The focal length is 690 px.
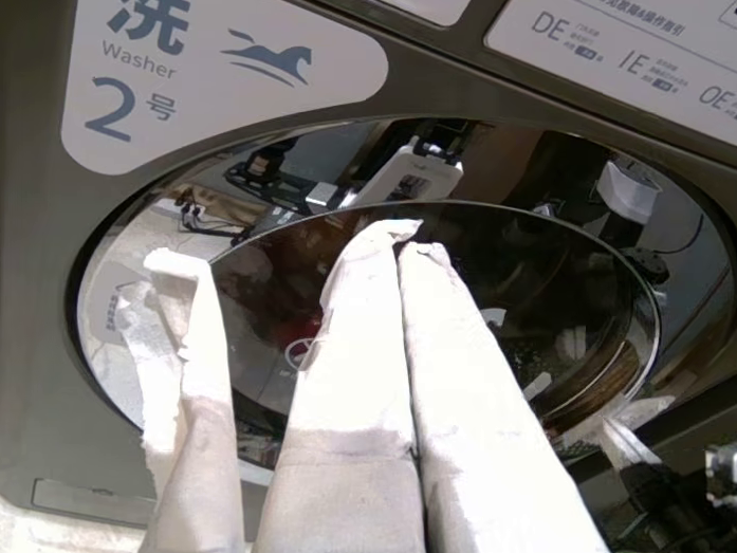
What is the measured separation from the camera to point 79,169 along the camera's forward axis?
0.409 meters

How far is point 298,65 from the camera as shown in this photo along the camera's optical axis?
0.352 m

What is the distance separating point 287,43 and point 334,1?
0.034m

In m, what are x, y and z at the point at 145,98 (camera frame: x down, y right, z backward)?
(-0.096, -0.122, -0.368)

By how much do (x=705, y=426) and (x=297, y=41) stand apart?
545 mm

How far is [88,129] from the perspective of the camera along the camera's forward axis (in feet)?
1.257

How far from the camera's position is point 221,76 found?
14.08 inches

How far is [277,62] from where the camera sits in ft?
1.149

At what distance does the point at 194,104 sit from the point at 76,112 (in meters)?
0.066

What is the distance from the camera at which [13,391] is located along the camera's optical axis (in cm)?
61.1

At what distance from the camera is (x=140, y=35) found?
0.336m

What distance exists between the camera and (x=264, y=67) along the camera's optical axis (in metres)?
0.353

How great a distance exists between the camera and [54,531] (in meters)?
0.893

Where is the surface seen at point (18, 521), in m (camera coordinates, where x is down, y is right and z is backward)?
(0.329, -0.474, -0.890)

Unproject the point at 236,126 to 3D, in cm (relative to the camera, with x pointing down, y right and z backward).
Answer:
(-8.4, -7.6, -38.5)
